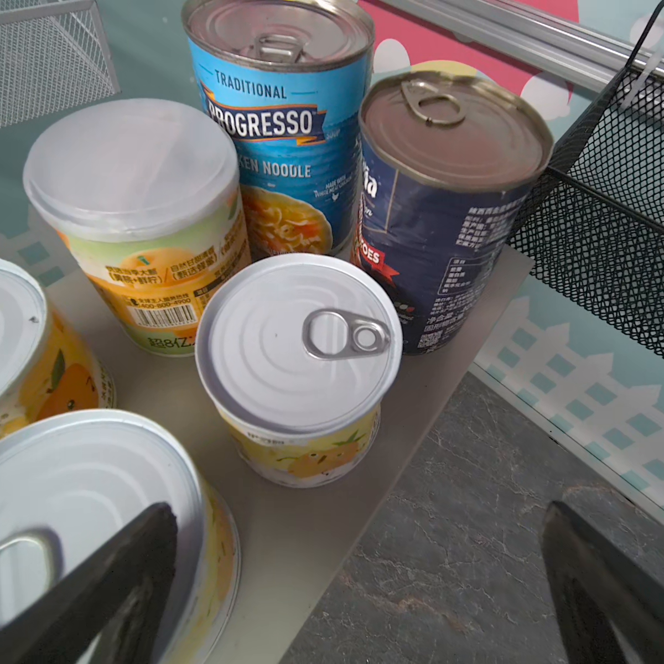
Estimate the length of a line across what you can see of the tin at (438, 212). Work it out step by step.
Real span ~ 6.0 cm
Endpoints: (363, 174), (501, 245)
Span in pixels = sqrt((501 - 363)**2 + (245 - 174)**2) = 155 px
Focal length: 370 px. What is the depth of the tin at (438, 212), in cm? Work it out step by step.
Depth = focal length * real span / span in pixels = 370 * 6.0 / 155 = 14.3 cm
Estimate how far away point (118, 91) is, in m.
0.390
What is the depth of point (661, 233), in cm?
20.8
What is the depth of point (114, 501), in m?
0.103
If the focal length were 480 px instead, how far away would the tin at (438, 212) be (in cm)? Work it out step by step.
Depth = focal length * real span / span in pixels = 480 * 6.0 / 155 = 18.6 cm
